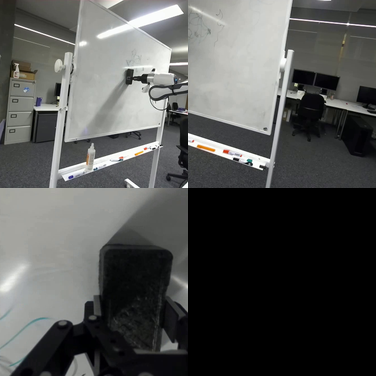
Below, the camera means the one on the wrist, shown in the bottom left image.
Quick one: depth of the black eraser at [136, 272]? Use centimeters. Close to 13.6 cm.
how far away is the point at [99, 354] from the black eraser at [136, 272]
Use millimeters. About 64 mm apart.
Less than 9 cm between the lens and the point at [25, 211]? No
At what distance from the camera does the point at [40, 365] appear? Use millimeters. It's 85 mm away.
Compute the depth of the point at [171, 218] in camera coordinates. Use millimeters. Estimated at 154 mm.
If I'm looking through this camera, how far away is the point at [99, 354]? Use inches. Looks like 3.9 in.
